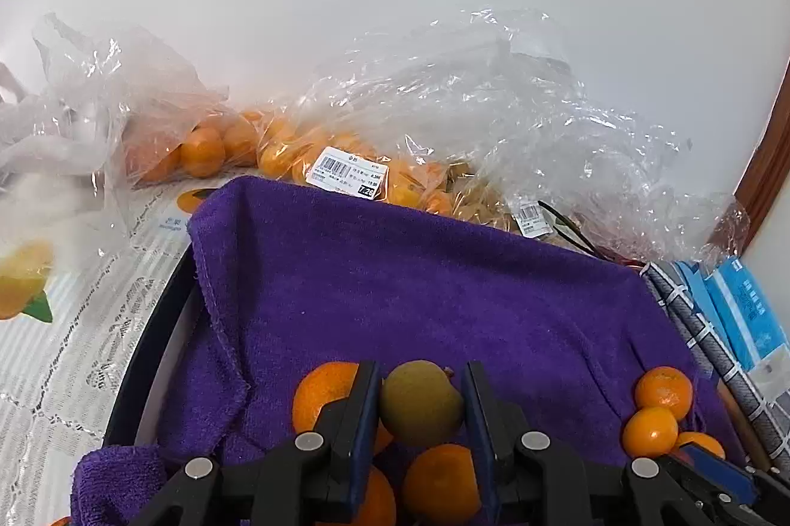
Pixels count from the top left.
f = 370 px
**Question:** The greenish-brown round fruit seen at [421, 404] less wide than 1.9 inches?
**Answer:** Yes.

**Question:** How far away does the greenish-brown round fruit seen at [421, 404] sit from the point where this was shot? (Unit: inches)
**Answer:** Its depth is about 4.2 inches.

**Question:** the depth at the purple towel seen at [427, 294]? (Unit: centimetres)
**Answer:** Roughly 22.7 centimetres from the viewpoint.

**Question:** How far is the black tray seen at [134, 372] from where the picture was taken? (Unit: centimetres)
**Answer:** 9.7 centimetres.

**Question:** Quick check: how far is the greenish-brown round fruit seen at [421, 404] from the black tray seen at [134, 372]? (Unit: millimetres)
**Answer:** Around 101 millimetres.

